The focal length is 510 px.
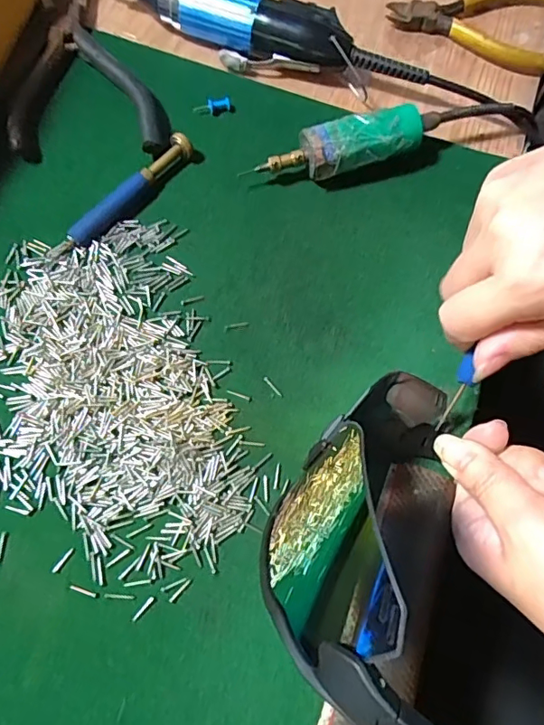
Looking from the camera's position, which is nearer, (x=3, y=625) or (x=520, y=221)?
(x=520, y=221)

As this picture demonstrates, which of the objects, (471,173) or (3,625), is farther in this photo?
(471,173)

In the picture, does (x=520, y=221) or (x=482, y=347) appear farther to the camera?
(x=482, y=347)

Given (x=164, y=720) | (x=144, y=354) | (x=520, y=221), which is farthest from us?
(x=144, y=354)

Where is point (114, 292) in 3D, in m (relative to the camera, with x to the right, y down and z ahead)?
(-0.083, -0.037, 0.271)

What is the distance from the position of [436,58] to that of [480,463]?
0.27m

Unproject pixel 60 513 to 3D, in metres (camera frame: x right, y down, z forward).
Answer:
(-0.095, 0.068, 0.232)

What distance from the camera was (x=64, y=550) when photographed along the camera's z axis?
0.23 meters

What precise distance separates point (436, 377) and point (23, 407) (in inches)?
8.05

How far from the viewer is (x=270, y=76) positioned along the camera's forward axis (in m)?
0.33

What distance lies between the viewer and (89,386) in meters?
0.25

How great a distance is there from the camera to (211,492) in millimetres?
236

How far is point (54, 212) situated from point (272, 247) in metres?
0.12

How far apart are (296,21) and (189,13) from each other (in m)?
0.07

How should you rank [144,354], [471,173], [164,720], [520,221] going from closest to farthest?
[520,221] < [164,720] < [144,354] < [471,173]

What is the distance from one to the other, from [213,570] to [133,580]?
0.04 meters

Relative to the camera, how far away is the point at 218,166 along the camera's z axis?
0.30m

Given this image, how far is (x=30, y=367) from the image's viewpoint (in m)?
0.26

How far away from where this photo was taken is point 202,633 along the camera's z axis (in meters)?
0.22

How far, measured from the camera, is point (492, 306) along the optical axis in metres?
0.19

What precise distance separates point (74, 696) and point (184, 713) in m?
0.04

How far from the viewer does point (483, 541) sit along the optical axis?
0.22m

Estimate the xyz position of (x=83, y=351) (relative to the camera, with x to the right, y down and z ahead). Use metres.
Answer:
(-0.094, -0.006, 0.256)
